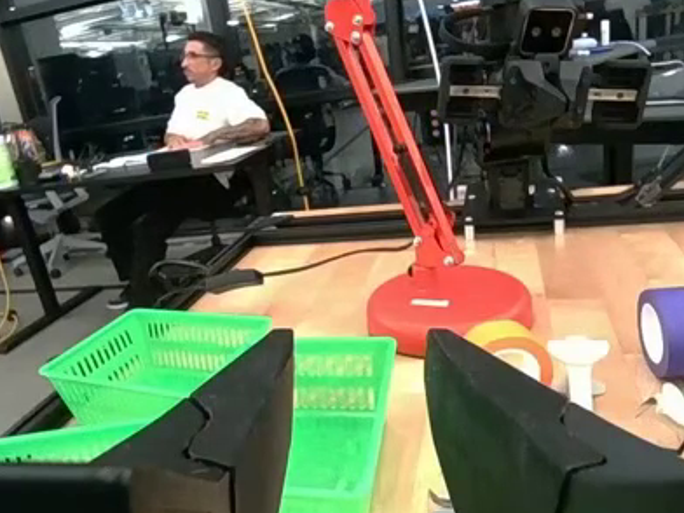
As a diptych made by cutting this image in two, which panel omits the orange tape roll near x=527, y=353, left or right? Answer: Left.
With the camera looking straight north, which compass direction, east or west, leads from the orange tape roll near x=527, y=353 toward the blue roll near x=674, y=334? Answer: East.
Where should a robot be, right or left of the blue roll near x=674, y=334, to pull it away from the side edge of the picture it's nearest? Answer: Left.
